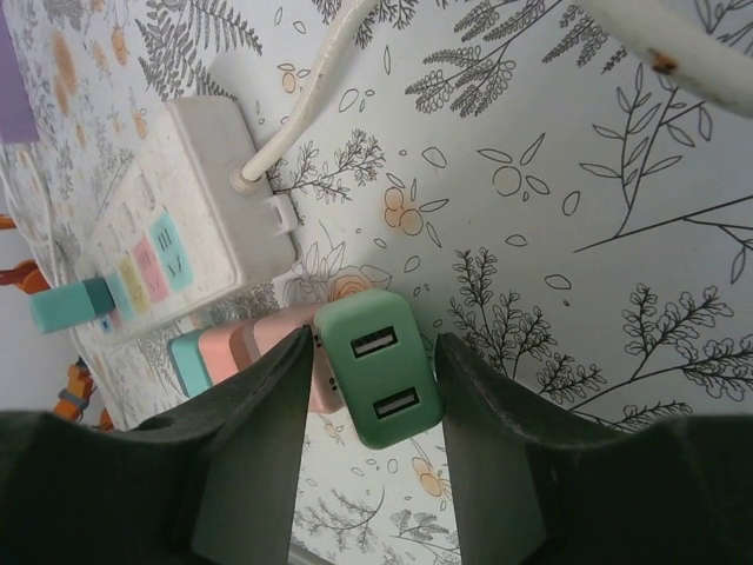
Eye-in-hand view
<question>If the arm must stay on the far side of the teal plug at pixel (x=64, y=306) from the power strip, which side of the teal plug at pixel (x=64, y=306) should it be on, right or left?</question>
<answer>Left</answer>
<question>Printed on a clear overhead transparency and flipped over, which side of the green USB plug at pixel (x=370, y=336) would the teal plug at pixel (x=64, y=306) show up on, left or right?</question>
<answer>Right</answer>
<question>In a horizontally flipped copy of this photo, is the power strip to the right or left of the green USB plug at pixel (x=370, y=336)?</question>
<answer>Right</answer>
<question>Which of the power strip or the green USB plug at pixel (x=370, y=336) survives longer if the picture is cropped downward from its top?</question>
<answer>The green USB plug</answer>
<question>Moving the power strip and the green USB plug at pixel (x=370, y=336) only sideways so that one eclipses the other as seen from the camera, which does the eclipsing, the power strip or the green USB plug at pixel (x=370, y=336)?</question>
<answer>The green USB plug</answer>
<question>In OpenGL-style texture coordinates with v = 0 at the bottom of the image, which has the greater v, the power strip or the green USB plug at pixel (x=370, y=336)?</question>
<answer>The power strip</answer>
